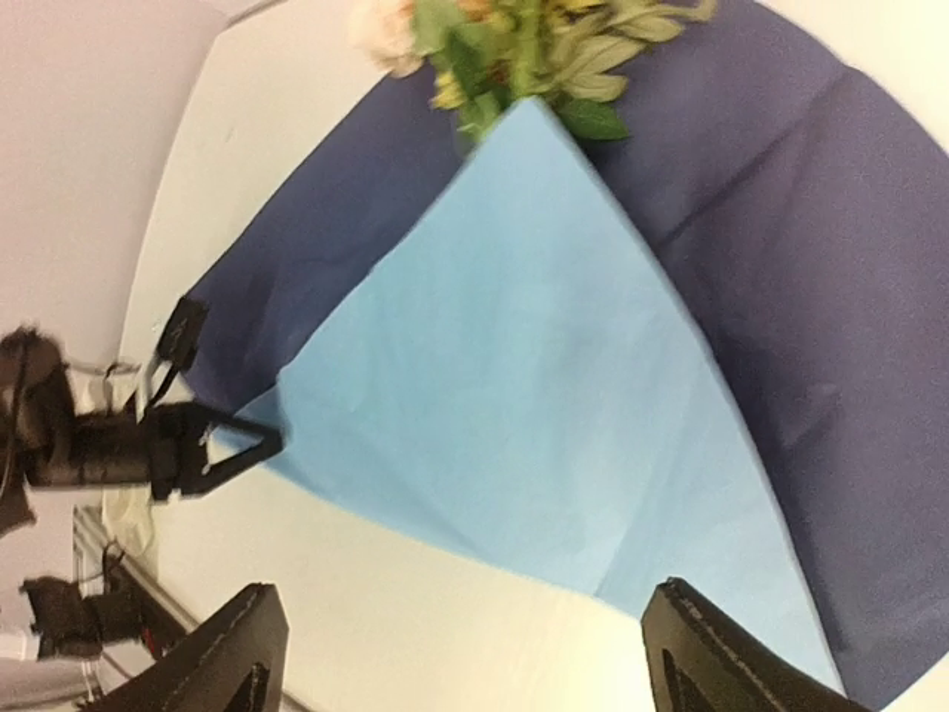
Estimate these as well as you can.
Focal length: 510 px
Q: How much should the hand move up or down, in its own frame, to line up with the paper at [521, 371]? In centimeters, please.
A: down: 5.1cm
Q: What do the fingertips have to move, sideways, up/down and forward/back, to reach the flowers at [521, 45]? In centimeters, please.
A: right: 3.2cm; up: 13.4cm; forward: 25.0cm
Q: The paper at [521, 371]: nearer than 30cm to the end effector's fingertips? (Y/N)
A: Y
